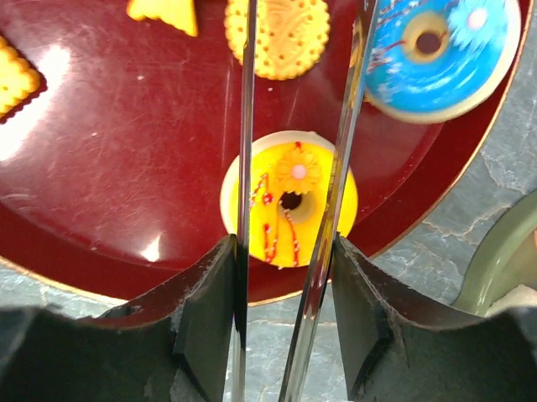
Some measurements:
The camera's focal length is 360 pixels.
<question>On the image's horizontal axis, does the red plate at pixel [79, 186] fall left or right of the yellow donut at pixel [291, 162]?
(1) right
(2) left</question>
<answer>(2)</answer>
<question>Can you tell me whether moving the gripper 14 mm forward would bring its fingertips beyond the red plate at pixel [79, 186]?
(1) No
(2) Yes</question>
<answer>(1)</answer>
<question>Would the gripper's fingertips be short of the yellow donut at pixel [291, 162] after a 20 mm push forward?
(1) No
(2) Yes</question>
<answer>(2)</answer>
